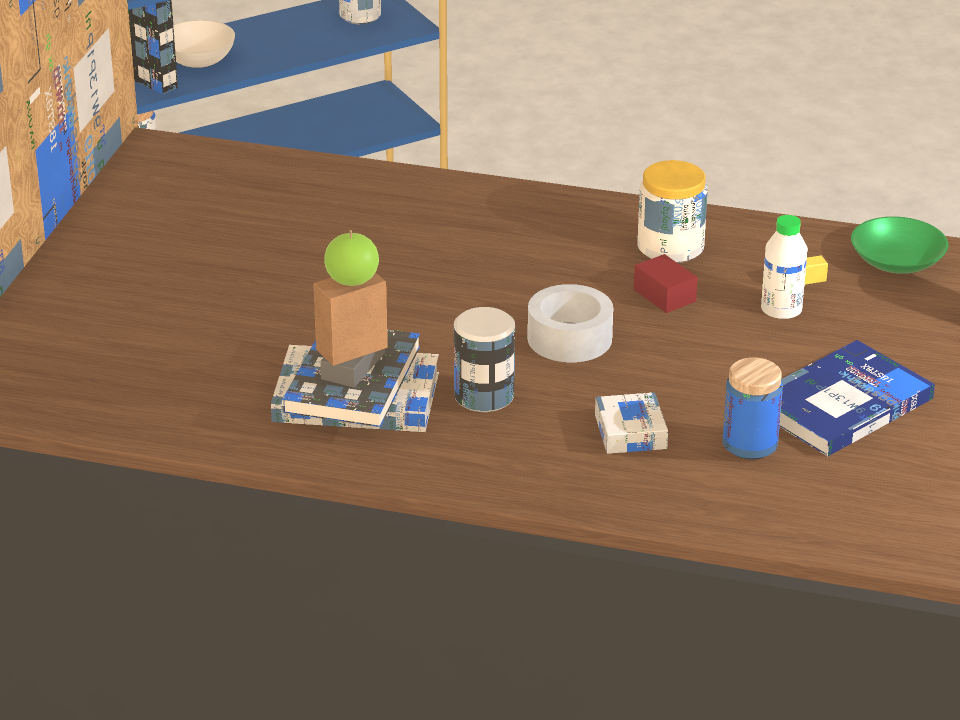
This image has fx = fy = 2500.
**Please report the distance between the lens and point 731,116.**
5.10 m

**What's the z-distance of point 891,434 from the camera?**
3.01 m

**Which of point 852,71 and point 596,418 is at the front, depth-wise?**
point 596,418

**Quick one: depth of point 904,265?**
3.27 m

**Report the depth value at the book located at 357,399.**
2.98 m

**Find the distance between the book located at 357,399 and the jar located at 672,210.**
0.55 m

**What's the camera depth reading for the jar located at 672,210?**
3.28 m

